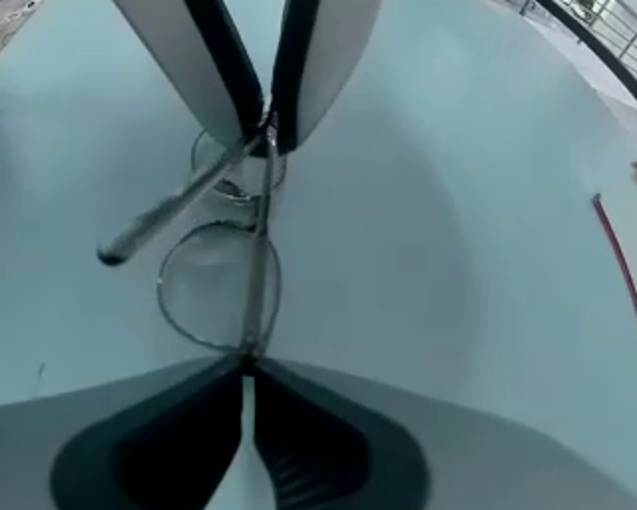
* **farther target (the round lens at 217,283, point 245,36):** point 245,36
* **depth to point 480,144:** 211 mm
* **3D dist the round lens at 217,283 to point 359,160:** 109 mm
